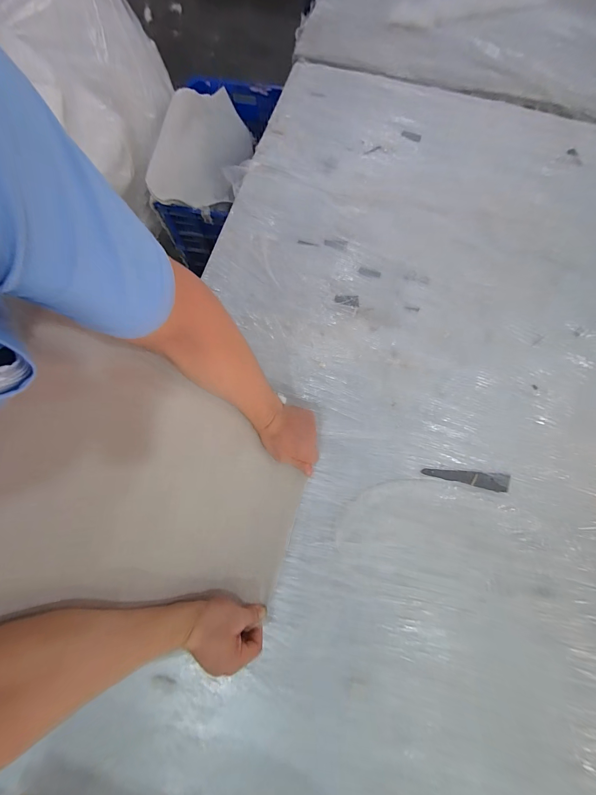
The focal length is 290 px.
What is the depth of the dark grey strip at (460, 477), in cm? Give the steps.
Edge pixels: (421, 474), (509, 483)
Real size ~ 16.2 cm
Apparent size = sqrt((509 - 421)**2 + (483 - 474)**2) = 88 px
Depth = focal length * real size / apparent size = 290 * 16.2 / 88 = 53.4 cm
